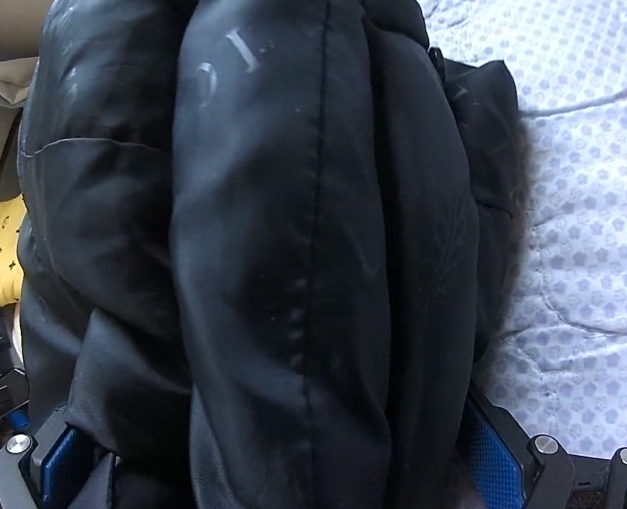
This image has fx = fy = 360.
| lens-to-spot at [409, 420] distance | 3 inches |
| lens-to-spot at [164, 346] distance | 3 inches |
| lens-to-spot at [115, 279] distance | 3 inches |
| lens-to-spot at [154, 401] distance | 3 inches |
| lens-to-spot at [549, 120] distance | 4 inches |
